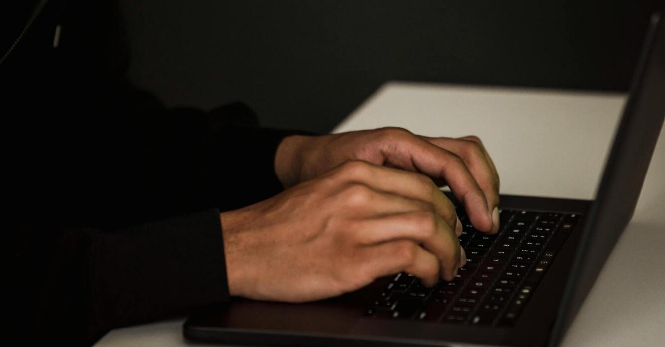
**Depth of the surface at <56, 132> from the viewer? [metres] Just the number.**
1.29

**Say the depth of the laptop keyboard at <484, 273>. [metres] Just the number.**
1.00

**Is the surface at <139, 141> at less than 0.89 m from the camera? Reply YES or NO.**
NO

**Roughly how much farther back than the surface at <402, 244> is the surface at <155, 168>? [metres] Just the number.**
0.41

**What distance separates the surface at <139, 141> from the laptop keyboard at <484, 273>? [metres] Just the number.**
0.51

